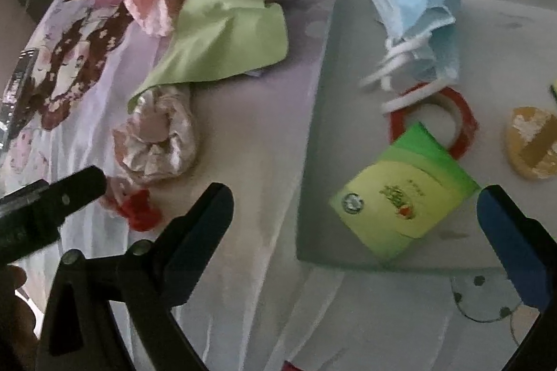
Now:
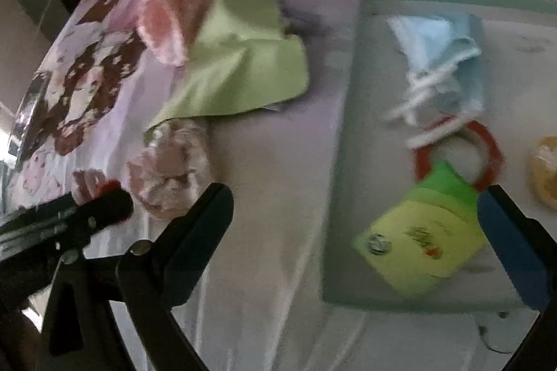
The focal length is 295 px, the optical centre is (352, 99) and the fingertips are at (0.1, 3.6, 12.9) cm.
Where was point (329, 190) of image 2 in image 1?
[306, 152]
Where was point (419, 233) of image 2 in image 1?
[393, 192]
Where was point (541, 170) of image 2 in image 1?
[516, 138]
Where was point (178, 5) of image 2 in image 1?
out of view
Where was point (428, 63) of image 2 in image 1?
[405, 31]
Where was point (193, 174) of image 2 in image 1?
[175, 138]
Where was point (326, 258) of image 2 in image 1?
[302, 218]
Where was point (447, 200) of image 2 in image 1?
[420, 160]
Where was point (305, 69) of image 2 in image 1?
[285, 37]
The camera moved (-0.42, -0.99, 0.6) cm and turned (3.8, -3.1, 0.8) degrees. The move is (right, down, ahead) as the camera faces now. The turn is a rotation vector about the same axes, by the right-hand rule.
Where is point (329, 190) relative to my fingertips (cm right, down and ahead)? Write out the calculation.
Match in image 1: (306, 152)
Lens distortion: too large to triangulate
Depth ≈ 16.3 cm
Right of the camera ≈ -1.3 cm
Down from the camera ≈ 5.2 cm
From the fingertips = (right, down, depth) - fingertips = (-1.3, 5.2, 16.3) - (0.1, 3.6, 12.9) = (-1.4, 1.6, 3.4) cm
Between the fingers? no
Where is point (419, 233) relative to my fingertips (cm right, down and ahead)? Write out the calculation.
Match in image 1: (393, 192)
Lens distortion: too large to triangulate
Depth ≈ 12.5 cm
Right of the camera ≈ 3.1 cm
Down from the camera ≈ 6.3 cm
From the fingertips = (right, down, depth) - fingertips = (3.1, 6.3, 12.5) - (0.1, 3.6, 12.9) = (3.0, 2.7, -0.4) cm
Between the fingers? no
